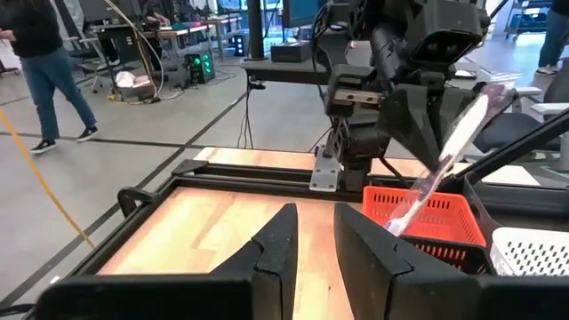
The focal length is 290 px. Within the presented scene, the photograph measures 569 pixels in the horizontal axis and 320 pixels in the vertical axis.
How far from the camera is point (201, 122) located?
327.3 cm

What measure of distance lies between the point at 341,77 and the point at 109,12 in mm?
4493

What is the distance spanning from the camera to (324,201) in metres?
0.535

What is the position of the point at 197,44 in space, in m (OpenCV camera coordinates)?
(-1.485, -1.967, 4.780)

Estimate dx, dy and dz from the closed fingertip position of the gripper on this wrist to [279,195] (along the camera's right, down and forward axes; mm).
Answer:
(-24, 43, 446)

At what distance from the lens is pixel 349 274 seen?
86mm

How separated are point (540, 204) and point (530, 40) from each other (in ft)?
19.051

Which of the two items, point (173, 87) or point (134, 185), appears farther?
point (173, 87)

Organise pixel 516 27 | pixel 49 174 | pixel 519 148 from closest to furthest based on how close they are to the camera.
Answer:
pixel 519 148
pixel 49 174
pixel 516 27

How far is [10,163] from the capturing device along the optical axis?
2.577 m

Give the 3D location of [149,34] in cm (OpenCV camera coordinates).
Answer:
(-183.8, -172.5, 383.0)

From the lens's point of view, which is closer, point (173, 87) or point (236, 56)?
point (173, 87)

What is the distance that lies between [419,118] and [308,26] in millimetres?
862

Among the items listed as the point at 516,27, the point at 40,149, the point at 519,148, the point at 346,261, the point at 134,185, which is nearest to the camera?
the point at 346,261

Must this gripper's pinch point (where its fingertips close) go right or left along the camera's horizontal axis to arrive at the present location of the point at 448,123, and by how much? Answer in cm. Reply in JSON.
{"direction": "right", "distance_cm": 13.6}

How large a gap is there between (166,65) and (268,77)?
3.966 m

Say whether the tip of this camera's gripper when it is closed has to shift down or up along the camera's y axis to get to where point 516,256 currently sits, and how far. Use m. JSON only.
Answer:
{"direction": "down", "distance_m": 0.094}

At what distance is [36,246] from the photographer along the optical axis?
5.410 ft

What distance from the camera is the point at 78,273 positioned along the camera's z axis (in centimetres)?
39.0

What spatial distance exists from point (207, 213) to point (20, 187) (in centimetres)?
259.0

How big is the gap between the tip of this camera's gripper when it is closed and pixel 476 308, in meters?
0.074

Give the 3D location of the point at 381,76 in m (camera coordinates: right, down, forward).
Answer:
(0.099, -0.090, 0.300)

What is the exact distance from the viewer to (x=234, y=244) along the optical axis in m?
0.452

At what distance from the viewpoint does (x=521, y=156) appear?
42.3cm

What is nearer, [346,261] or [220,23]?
[346,261]

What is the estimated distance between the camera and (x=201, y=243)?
454 millimetres

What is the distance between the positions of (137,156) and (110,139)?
0.649 metres
